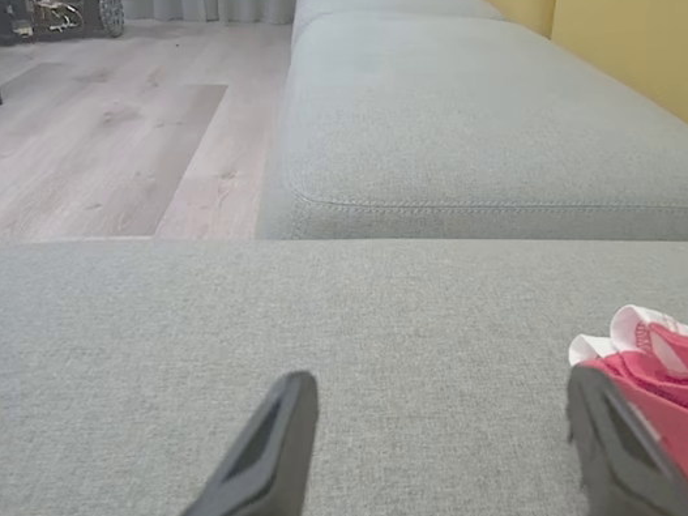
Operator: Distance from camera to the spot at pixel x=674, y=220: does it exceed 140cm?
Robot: No.
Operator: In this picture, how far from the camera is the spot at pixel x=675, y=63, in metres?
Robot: Around 0.96m.
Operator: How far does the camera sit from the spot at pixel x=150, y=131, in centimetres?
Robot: Around 192cm.
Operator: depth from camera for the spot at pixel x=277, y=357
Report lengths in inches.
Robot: Around 12in.
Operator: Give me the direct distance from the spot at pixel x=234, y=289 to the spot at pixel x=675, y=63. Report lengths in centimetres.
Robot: Around 88cm.
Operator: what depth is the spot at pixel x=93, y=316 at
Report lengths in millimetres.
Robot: Around 362mm.
